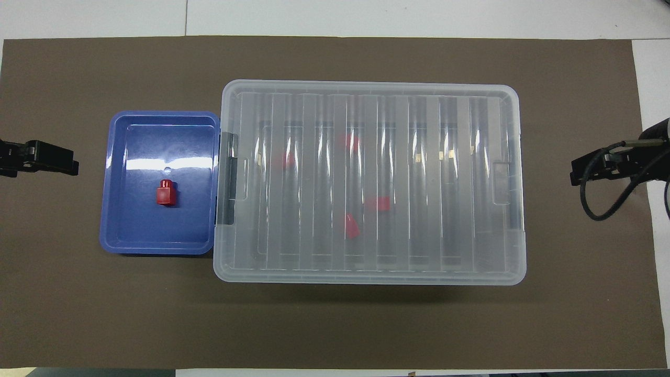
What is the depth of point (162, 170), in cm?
85.3
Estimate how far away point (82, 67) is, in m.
0.891
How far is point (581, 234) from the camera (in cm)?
84.4
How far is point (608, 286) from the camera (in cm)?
83.6
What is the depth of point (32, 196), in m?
0.855
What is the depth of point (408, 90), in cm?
70.3
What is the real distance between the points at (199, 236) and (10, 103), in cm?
58.4
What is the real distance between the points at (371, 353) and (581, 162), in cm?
58.1
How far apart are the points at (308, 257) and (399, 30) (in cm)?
61.3
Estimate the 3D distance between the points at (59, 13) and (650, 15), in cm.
150.9
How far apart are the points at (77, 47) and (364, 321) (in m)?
0.980
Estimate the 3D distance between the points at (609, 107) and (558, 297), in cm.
48.0
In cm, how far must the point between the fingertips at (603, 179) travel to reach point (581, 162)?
9.8
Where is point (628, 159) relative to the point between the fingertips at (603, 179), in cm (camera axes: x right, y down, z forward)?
-4.1, -2.2, -9.8
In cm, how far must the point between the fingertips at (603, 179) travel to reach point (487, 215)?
18.8
